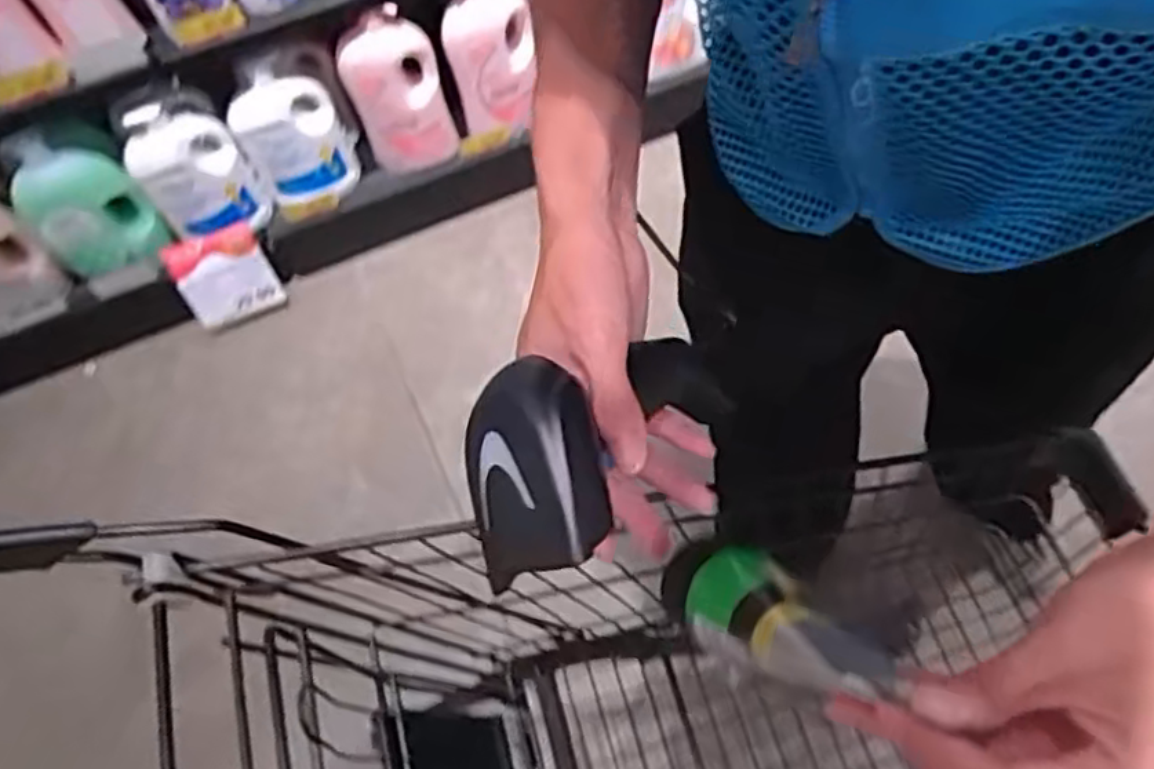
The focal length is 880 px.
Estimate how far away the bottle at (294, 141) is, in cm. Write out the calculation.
Opposite edges: (260, 79), (324, 200)
Actual span: about 22.9 cm
Span in the image = sqrt((324 - 260)^2 + (200 - 79)^2) = 137 px
Distance = focal length * actual span / span in the image = 880 * 22.9 / 137 = 147.1 cm
